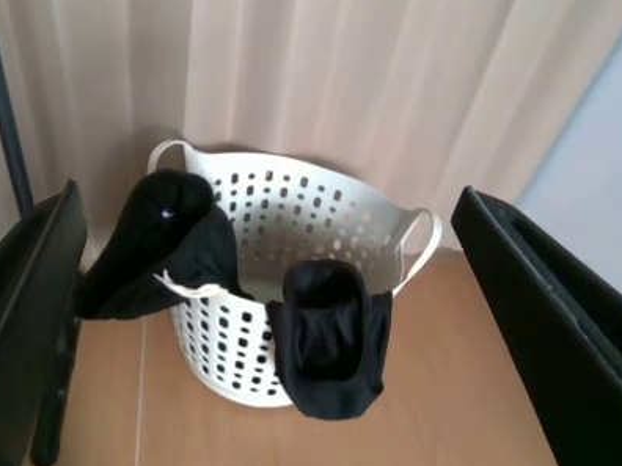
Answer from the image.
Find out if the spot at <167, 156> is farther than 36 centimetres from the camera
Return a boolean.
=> True
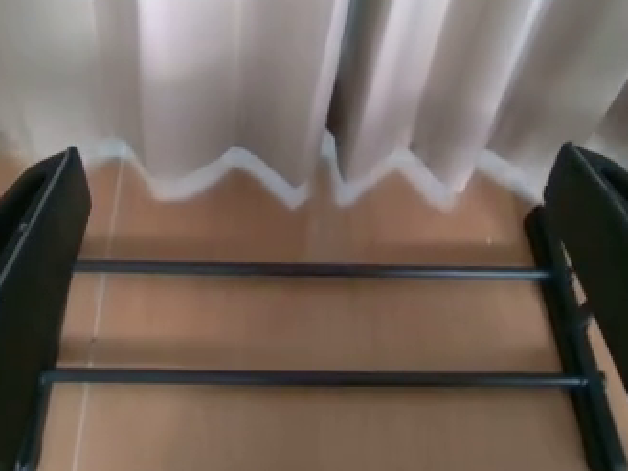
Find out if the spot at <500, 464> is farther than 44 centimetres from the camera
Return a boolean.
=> True
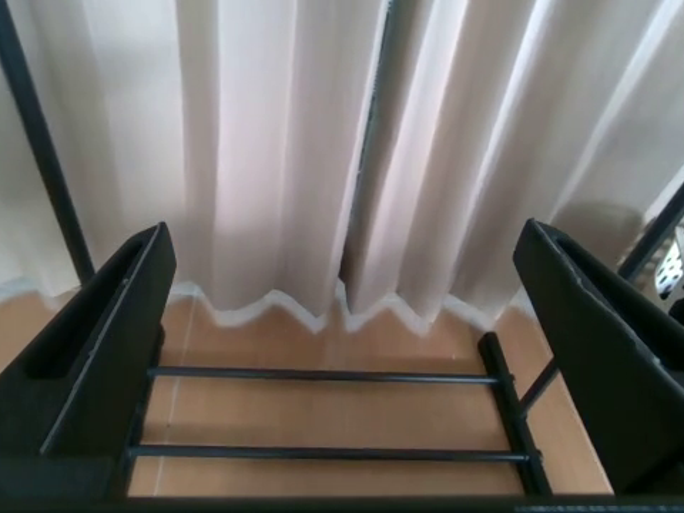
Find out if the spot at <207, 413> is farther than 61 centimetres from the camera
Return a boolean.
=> True
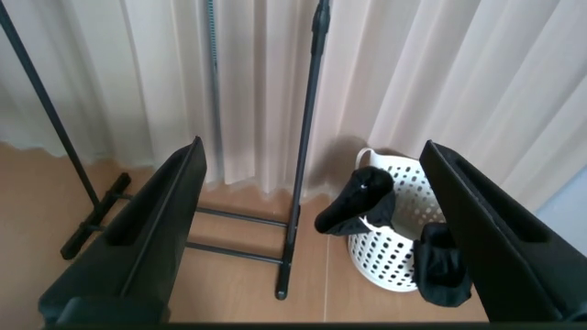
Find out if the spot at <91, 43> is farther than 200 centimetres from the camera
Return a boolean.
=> False
